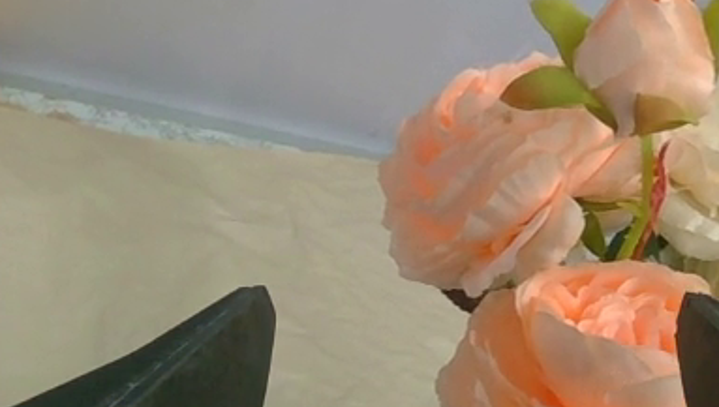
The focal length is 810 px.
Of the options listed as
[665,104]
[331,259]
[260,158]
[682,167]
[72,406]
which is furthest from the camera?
[260,158]

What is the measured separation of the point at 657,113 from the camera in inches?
5.52

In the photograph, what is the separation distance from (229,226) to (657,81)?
0.63m

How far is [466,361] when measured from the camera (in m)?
0.18

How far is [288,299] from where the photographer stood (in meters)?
0.71

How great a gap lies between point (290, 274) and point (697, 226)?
1.808ft

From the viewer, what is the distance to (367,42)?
831mm

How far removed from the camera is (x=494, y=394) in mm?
171

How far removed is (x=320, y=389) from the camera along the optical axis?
0.65 metres

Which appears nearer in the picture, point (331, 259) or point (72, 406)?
point (72, 406)

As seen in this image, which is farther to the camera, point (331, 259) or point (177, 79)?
point (177, 79)

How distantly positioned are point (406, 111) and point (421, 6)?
13.6 cm

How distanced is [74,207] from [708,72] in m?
0.59

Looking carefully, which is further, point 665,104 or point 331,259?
point 331,259

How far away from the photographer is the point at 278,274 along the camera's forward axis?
723mm

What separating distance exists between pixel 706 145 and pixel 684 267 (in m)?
0.03

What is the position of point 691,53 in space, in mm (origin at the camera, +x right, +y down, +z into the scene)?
(59, -27, 137)

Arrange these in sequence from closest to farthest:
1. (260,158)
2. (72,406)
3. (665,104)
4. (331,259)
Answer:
(72,406) < (665,104) < (331,259) < (260,158)

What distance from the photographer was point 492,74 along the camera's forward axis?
19.4 centimetres

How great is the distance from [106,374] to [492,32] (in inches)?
30.76

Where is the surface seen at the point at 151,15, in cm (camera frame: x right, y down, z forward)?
(-18.5, -17.1, 77.2)

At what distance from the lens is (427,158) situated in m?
0.19

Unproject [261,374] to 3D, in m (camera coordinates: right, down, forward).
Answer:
(-0.017, 0.030, 0.148)
